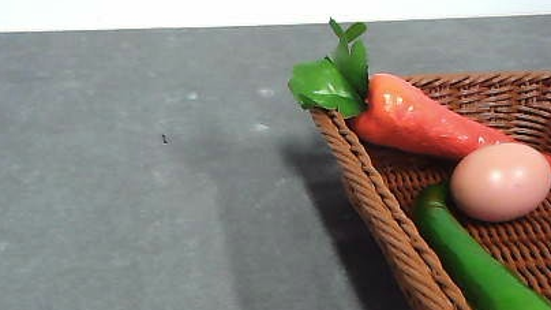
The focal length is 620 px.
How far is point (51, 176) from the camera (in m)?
0.44
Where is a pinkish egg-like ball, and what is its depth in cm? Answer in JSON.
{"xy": [502, 182], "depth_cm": 34.1}
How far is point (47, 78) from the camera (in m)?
0.60
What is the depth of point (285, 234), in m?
0.38
